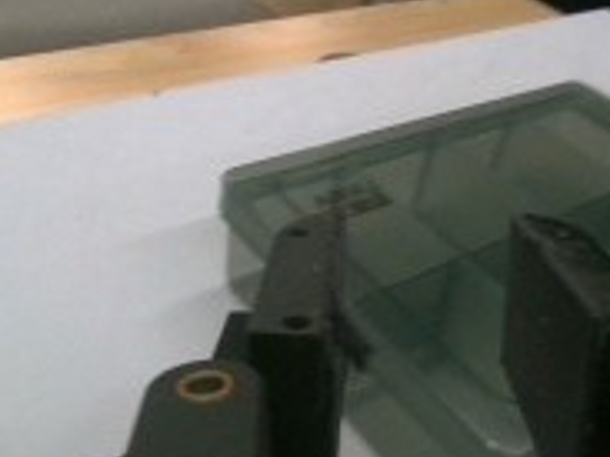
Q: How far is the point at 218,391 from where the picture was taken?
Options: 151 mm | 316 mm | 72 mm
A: 72 mm
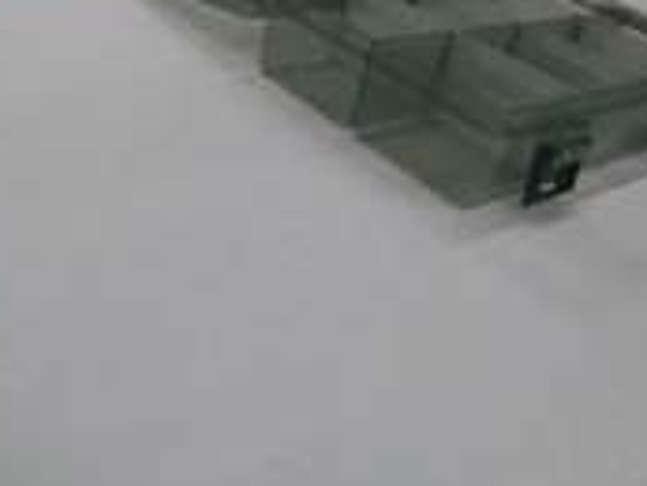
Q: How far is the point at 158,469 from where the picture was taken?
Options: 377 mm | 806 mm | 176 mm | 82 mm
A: 176 mm
